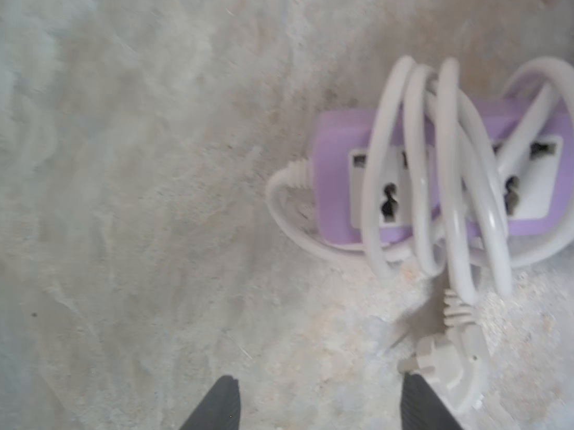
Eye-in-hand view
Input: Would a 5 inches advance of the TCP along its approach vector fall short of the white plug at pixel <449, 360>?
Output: No
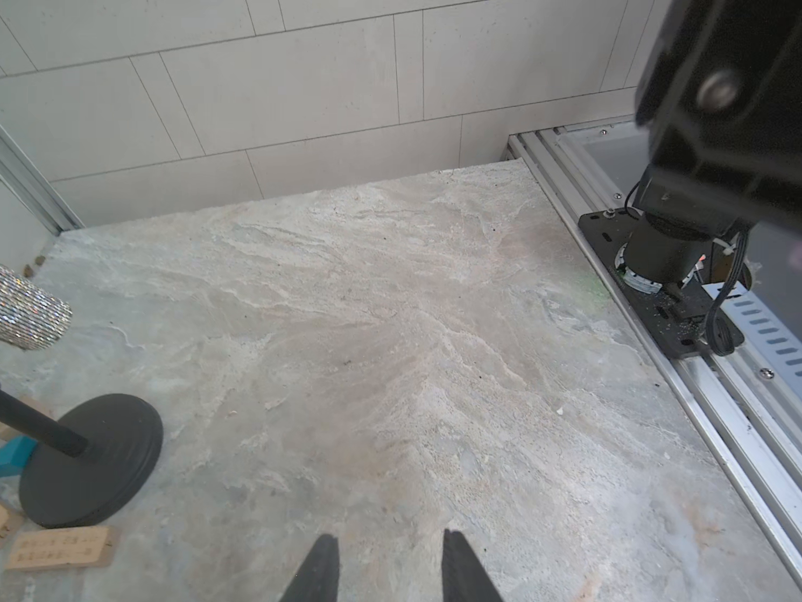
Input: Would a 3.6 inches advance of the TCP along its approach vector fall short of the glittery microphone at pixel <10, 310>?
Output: Yes
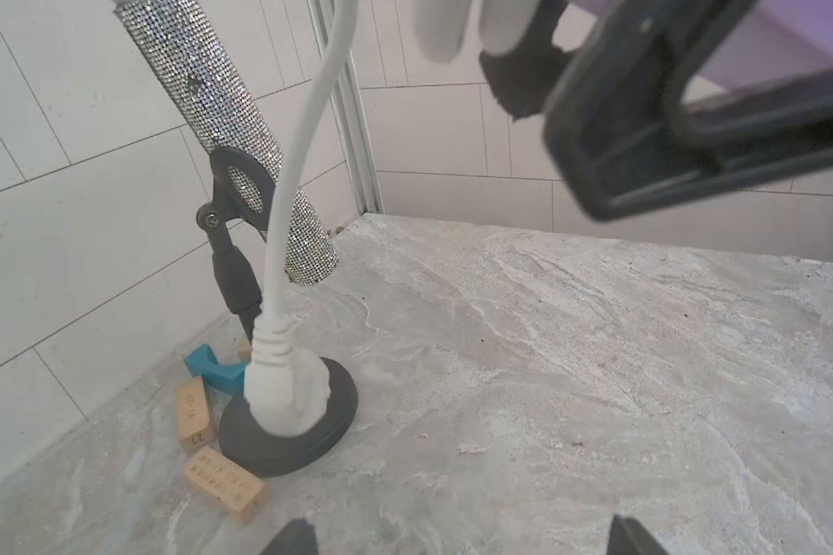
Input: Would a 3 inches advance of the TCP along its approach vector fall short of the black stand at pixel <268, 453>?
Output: Yes
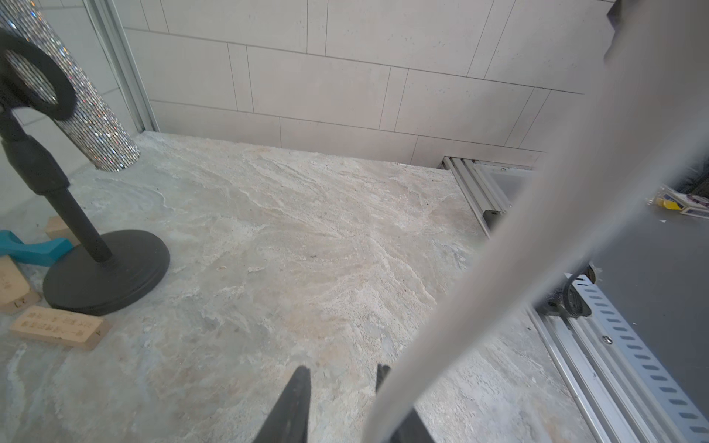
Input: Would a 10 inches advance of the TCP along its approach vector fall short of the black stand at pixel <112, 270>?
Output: No
